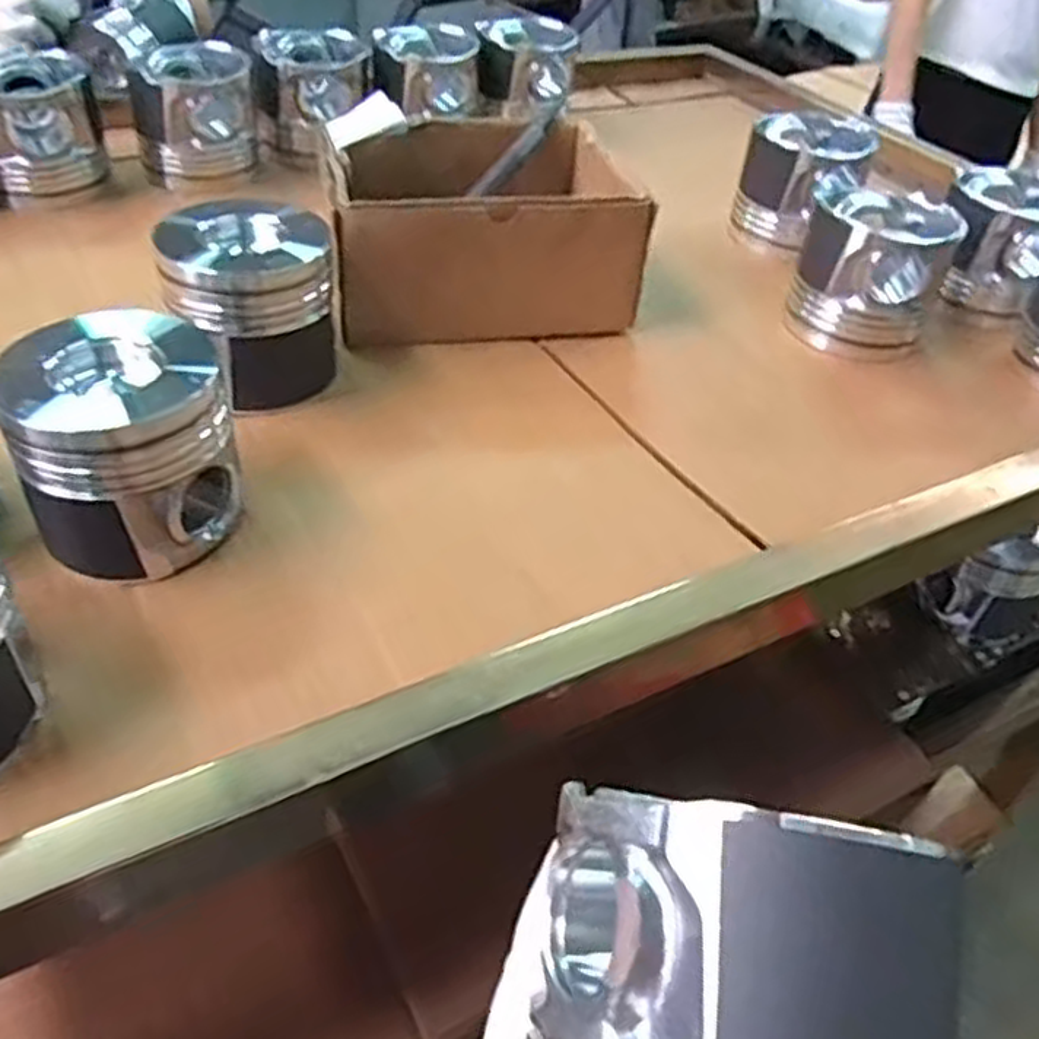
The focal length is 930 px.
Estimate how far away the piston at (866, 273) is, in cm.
63.6
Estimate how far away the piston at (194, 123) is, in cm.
75.2
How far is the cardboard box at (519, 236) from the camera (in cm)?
63.5
